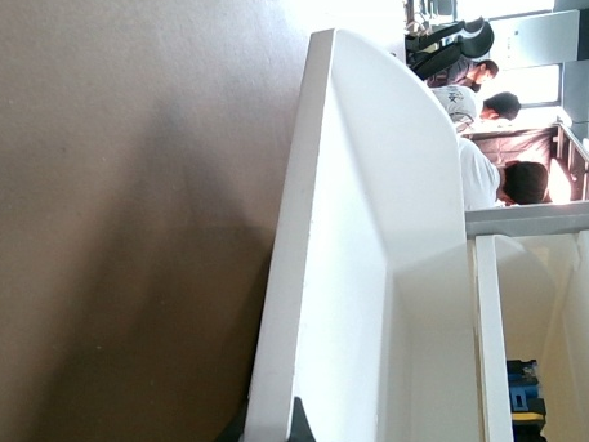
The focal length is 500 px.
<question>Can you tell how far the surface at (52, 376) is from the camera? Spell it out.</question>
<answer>Seventeen centimetres.</answer>
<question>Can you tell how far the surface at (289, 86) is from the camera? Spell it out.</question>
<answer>Forty-two centimetres.</answer>
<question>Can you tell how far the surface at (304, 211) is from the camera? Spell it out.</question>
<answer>Seventeen centimetres.</answer>
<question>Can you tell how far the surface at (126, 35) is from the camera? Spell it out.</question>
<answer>Twenty-one centimetres.</answer>
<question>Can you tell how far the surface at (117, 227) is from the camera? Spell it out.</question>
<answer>Twenty centimetres.</answer>
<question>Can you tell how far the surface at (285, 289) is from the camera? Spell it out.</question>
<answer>Sixteen centimetres.</answer>
